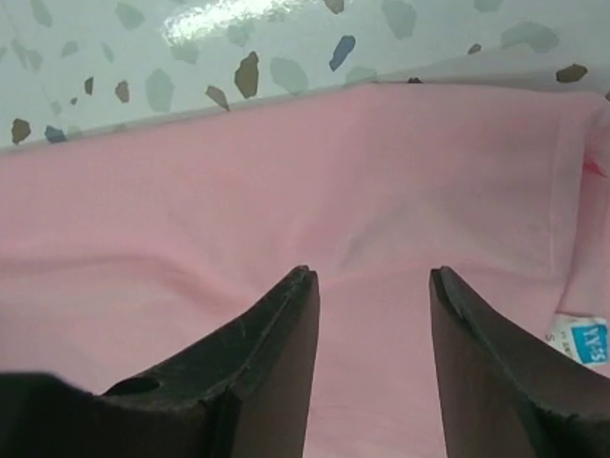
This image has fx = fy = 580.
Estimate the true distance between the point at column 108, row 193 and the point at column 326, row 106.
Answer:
5.5 inches
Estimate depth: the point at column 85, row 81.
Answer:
11.6 inches
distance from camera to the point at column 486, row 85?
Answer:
8.1 inches
